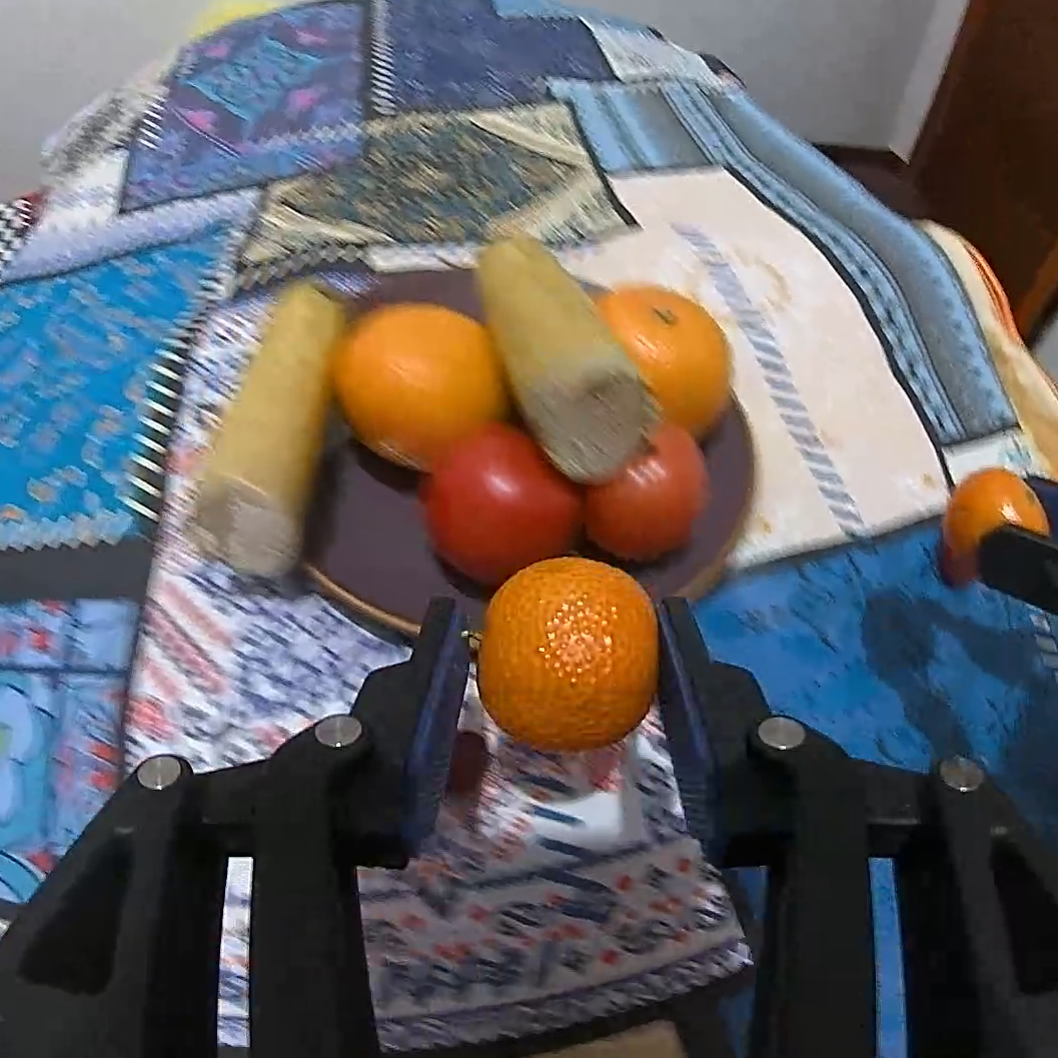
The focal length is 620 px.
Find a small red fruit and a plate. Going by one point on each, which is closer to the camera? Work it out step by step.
Small red fruit: pixel (497, 506), depth ~ 17.2 cm
Plate: pixel (369, 553), depth ~ 19.3 cm
Comparison: 17.2 < 19.3
Closer to the camera: small red fruit
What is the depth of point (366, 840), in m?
0.062
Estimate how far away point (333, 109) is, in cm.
41.0
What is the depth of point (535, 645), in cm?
9.9
